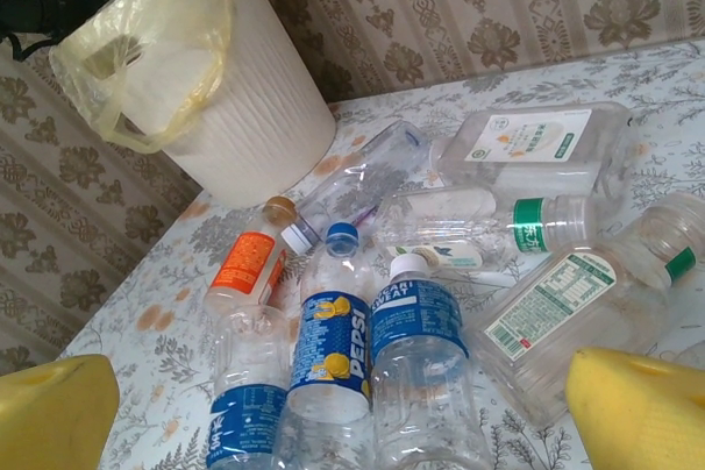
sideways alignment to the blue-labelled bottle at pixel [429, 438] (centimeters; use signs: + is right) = 5
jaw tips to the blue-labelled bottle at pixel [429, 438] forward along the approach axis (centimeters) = 9
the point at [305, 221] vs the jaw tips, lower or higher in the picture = higher
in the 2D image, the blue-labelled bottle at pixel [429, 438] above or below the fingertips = below
